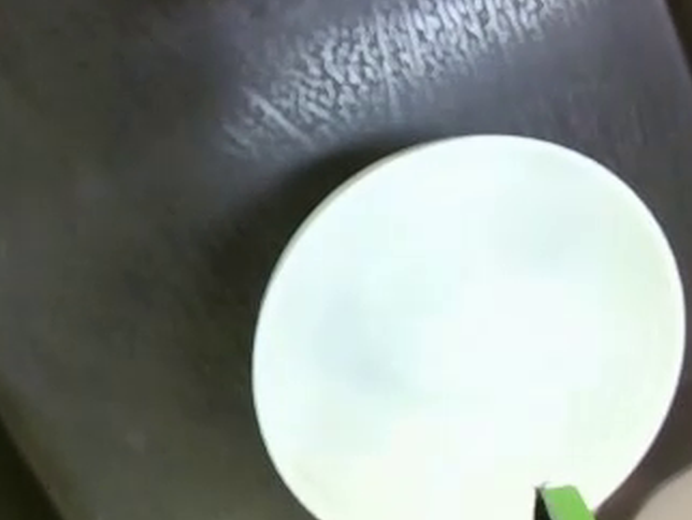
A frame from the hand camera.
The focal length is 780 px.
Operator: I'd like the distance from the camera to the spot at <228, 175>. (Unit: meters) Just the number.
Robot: 0.213
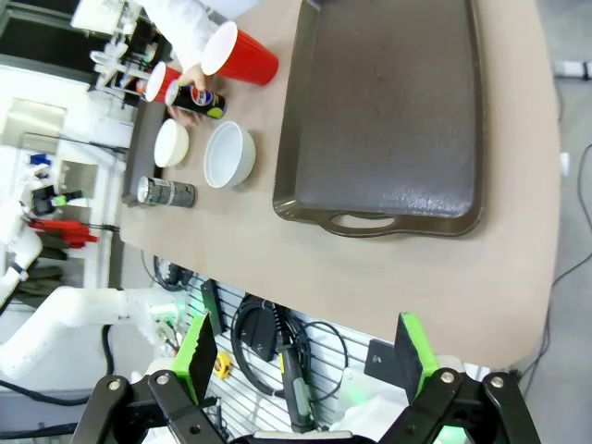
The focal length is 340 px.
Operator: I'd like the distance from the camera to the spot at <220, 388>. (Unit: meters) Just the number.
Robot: 0.825
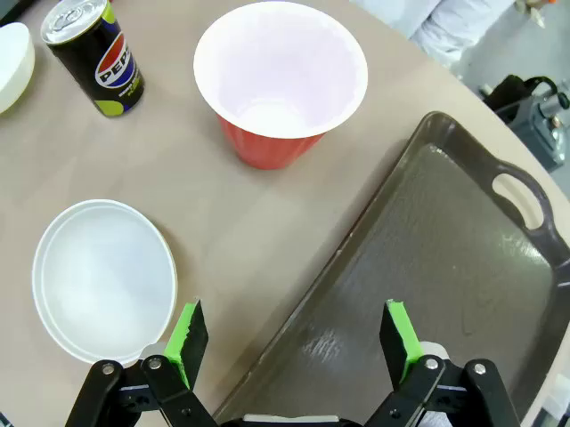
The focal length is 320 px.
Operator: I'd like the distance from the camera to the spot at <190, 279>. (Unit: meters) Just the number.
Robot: 0.240
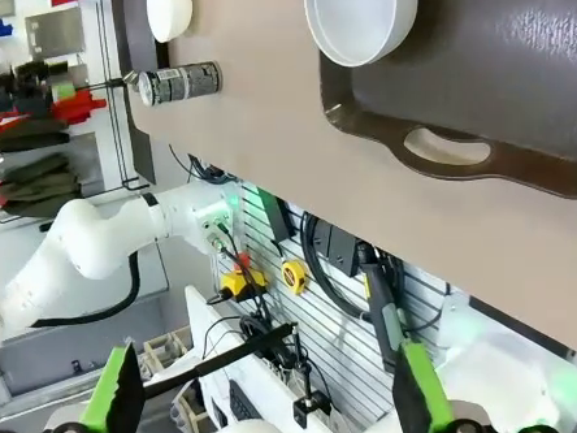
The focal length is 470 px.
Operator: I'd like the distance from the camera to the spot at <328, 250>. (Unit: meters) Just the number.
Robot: 0.814
